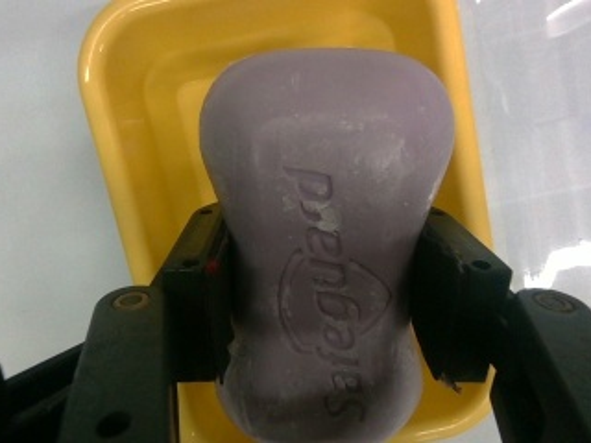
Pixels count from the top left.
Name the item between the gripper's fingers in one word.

Soap

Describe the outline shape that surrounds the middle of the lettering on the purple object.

A shield-like outline

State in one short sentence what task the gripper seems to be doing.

The gripper seems to be picking up or placing a bar of soap at a yellow tray.

How much is the distance from the yellow tray @ (111, 111) to the spot at (207, 248)?

4.4 centimetres

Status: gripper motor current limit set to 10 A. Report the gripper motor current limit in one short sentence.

The gripper motor current limit is 10 A.

